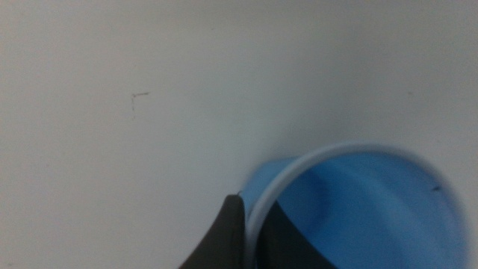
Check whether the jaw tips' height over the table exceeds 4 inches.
no
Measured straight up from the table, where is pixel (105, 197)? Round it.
~0 inches
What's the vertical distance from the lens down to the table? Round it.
~7 inches
